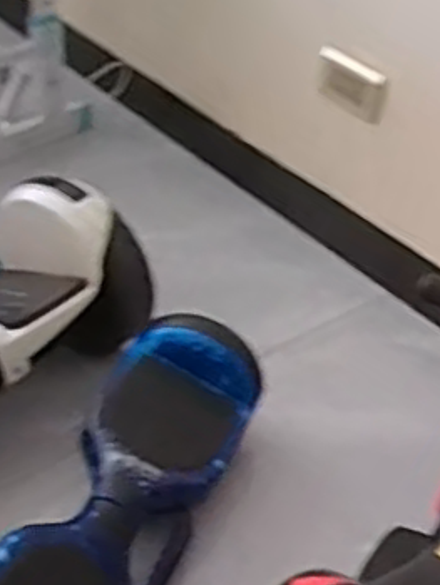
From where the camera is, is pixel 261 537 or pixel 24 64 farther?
pixel 24 64

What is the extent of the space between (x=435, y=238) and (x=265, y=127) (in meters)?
0.395

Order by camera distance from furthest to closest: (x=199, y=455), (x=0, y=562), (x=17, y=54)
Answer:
(x=17, y=54)
(x=199, y=455)
(x=0, y=562)

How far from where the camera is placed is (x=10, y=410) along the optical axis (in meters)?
1.223

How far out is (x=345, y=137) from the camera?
1864mm

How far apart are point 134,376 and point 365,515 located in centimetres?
44.2

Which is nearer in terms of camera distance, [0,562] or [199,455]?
[0,562]

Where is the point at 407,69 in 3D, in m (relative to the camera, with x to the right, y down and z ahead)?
(0.318, -0.378, 1.756)

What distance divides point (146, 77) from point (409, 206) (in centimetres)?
54.8

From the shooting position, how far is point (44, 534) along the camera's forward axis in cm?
102.2

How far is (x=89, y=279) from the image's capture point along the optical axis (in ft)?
4.193

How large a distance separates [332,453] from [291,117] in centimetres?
73.6

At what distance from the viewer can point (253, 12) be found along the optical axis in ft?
6.375

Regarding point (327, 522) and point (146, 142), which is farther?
point (146, 142)

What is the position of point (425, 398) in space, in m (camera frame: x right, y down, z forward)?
(0.309, 0.161, 1.501)

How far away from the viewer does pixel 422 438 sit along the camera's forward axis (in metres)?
1.485

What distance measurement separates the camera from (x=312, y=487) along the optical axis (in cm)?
144.0

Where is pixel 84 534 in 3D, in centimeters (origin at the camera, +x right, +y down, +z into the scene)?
(-14.7, 26.2, 105.5)

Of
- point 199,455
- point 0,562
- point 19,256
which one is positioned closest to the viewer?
point 0,562

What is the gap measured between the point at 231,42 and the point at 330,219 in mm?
408

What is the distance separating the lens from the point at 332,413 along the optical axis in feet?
4.851

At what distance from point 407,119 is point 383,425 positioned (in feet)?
1.918

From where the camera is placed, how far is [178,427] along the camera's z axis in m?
1.169
